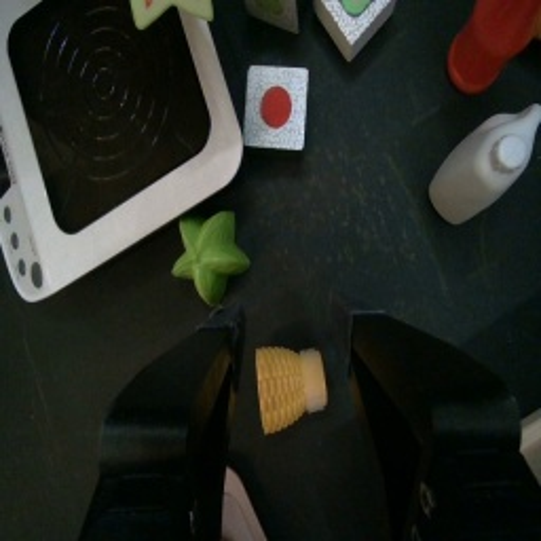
Please tell me the depth of the spot at column 286, row 155 as seen from the camera. I need it in centimeters.

22.3 centimetres, roughly.

what is distance of the spot at column 383, row 277 to the camera
I need it in centimeters.

About 21.6 centimetres.

Give the pixel coordinates of a white bottle.

column 491, row 168

